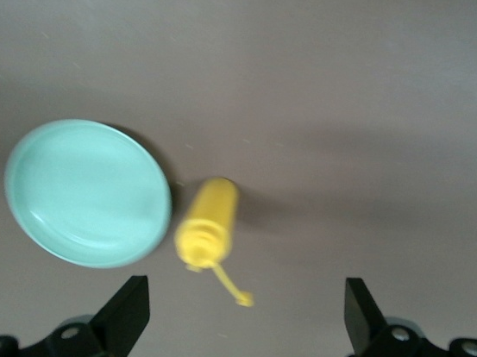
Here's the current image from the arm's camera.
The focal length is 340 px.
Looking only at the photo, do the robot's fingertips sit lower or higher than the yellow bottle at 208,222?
Lower
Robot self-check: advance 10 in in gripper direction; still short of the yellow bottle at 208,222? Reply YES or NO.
NO
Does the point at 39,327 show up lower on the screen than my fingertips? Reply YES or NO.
YES
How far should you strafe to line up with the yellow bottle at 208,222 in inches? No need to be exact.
Left by 2 in
